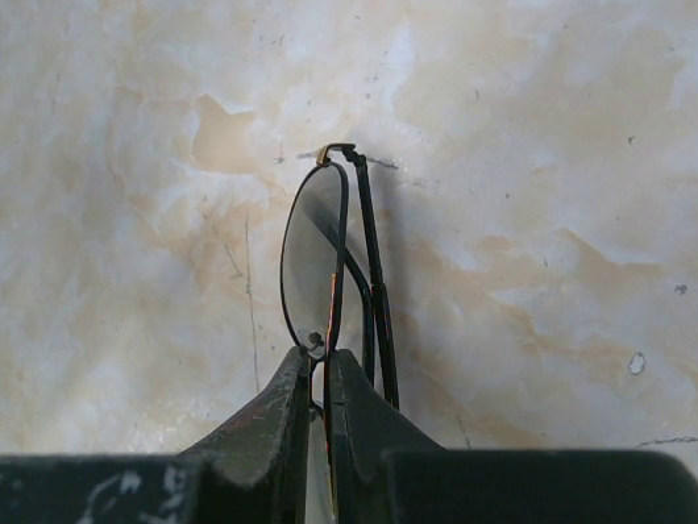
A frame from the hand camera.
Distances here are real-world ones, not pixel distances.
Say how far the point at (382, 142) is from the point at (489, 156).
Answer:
36 millimeters
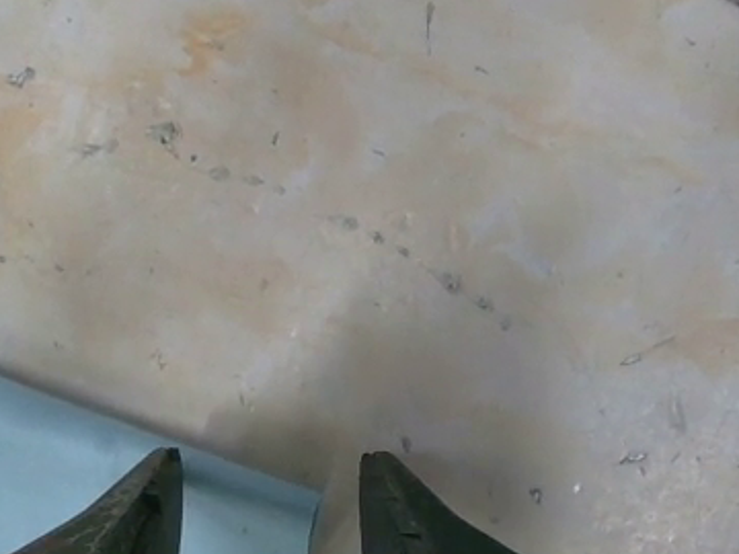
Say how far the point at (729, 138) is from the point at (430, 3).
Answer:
56 millimeters
